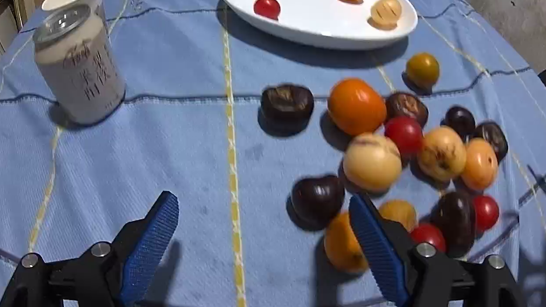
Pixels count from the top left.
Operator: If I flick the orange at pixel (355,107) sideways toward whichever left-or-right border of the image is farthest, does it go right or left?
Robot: left
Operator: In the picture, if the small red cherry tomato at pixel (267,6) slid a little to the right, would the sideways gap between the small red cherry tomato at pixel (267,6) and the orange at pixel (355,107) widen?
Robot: no
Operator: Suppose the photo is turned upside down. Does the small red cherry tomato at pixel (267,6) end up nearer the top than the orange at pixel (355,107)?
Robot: no
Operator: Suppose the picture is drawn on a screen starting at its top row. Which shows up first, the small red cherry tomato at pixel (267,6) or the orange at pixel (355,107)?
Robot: the small red cherry tomato
